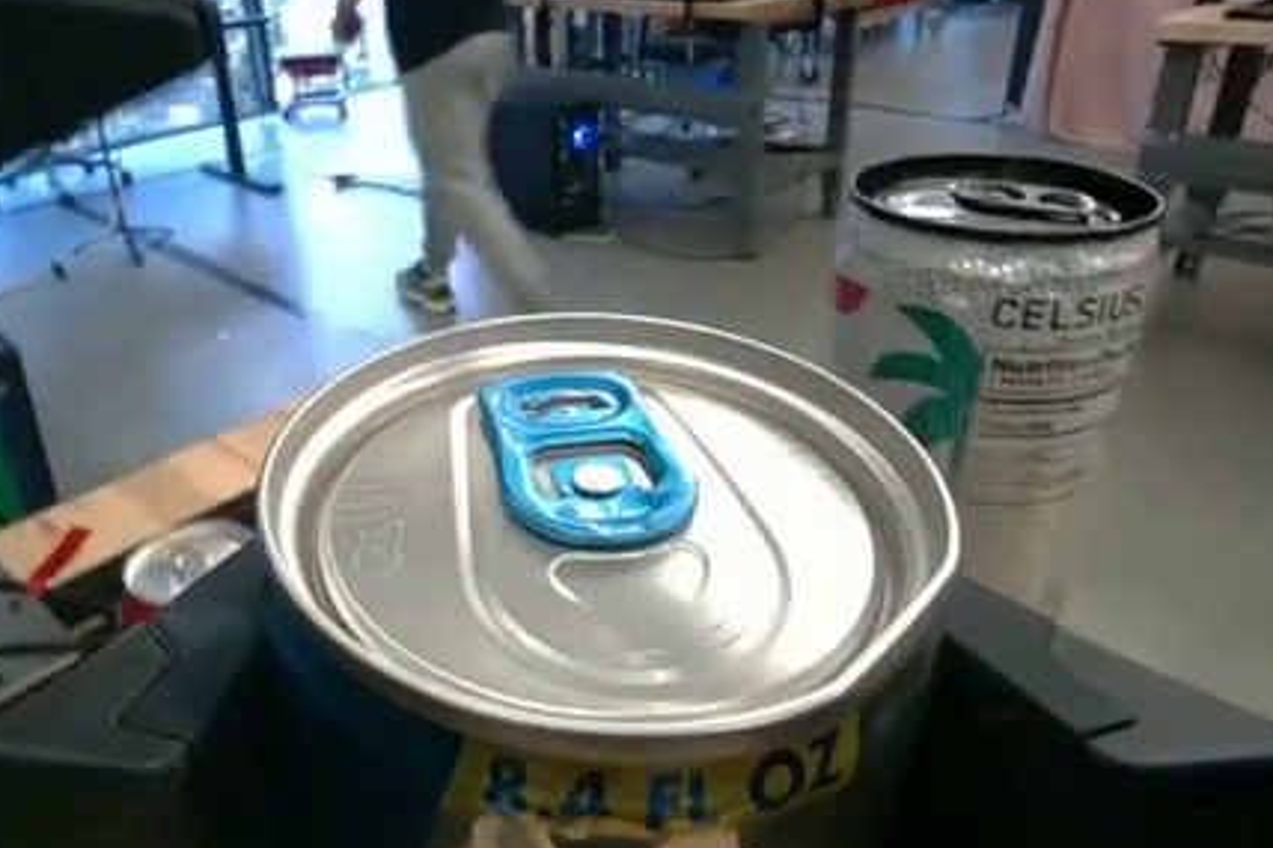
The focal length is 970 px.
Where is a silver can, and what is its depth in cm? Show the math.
Pixel: (994, 251)
Edge pixels: (837, 324), (1115, 403)
Size in the image = sqrt((1115 - 837)**2 + (403 - 324)**2) = 289 px
Real size ~ 5.1 cm
Distance from the camera = focal length * real size / size in the image = 970 * 5.1 / 289 = 17.1 cm
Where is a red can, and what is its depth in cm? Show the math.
Pixel: (182, 551)
Edge pixels: (122, 601), (222, 521)
Size in the image = sqrt((222 - 122)**2 + (601 - 521)**2) = 128 px
Real size ~ 5.4 cm
Distance from the camera = focal length * real size / size in the image = 970 * 5.4 / 128 = 40.9 cm
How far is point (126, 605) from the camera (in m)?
0.38
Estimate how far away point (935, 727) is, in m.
0.07
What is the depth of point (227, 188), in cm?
425.1
